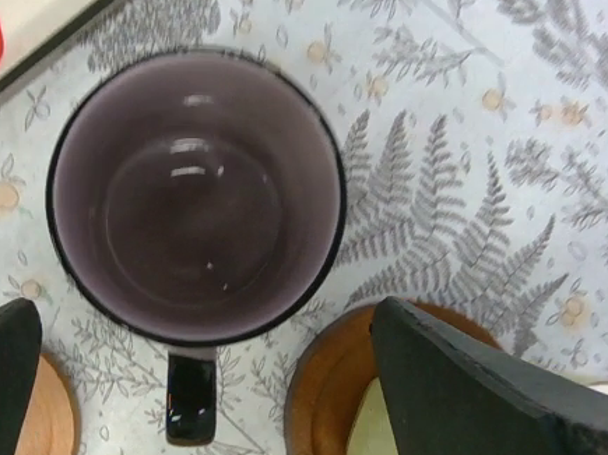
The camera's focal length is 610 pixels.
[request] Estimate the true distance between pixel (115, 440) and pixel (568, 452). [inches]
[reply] About 8.6 inches.
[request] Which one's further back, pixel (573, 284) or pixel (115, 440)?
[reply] Pixel (573, 284).
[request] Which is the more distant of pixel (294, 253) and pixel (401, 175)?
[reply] Pixel (401, 175).
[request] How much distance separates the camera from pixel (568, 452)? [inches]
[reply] About 2.9 inches.
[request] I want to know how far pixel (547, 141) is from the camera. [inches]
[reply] About 12.4 inches.
